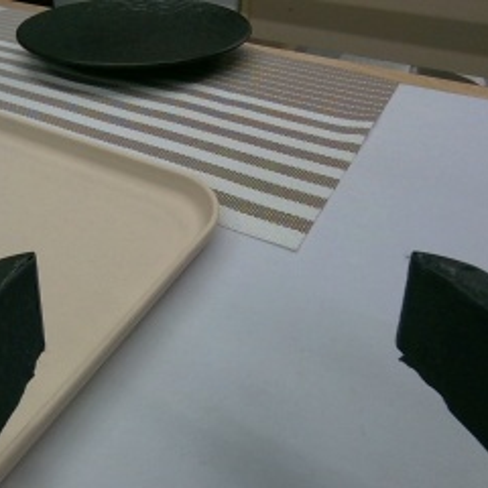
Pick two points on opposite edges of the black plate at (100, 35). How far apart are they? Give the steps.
Real size ≈ 19.9 cm
Edge pixels: (17, 34), (249, 34)
Apparent size = 249 - 17 = 232 px
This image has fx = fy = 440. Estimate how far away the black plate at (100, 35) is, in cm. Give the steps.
Distance from the camera = focal length * real size / apparent size = 440 * 19.9 / 232 = 37.7 cm
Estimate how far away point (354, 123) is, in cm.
30.2
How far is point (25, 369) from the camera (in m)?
0.087
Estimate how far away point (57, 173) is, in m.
0.247
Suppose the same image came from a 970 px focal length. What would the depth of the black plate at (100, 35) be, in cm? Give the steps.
Distance from the camera = focal length * real size / apparent size = 970 * 19.9 / 232 = 83.2 cm
